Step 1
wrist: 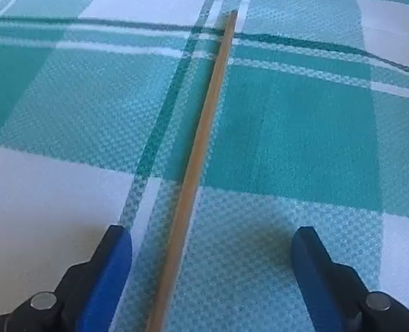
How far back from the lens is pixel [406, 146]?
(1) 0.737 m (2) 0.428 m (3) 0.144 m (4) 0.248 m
3
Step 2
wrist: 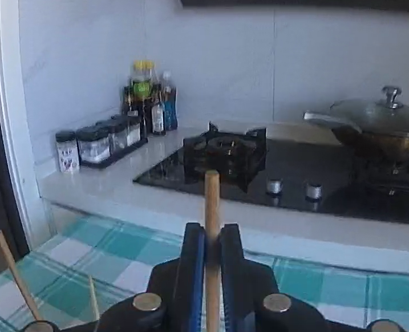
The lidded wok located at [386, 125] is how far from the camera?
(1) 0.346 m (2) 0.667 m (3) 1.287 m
2
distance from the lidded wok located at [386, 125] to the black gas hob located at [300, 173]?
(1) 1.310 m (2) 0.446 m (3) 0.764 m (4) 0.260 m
4
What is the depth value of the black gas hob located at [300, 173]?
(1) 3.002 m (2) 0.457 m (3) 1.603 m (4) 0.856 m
4
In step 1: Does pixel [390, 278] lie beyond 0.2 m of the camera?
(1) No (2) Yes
1
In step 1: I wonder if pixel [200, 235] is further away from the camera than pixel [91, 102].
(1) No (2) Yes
1
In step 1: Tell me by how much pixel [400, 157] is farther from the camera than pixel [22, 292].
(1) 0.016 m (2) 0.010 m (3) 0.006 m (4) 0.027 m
4
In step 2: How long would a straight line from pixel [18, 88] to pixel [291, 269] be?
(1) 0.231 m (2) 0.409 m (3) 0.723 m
3
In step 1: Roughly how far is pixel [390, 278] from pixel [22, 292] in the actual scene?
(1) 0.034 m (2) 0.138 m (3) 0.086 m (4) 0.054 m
2
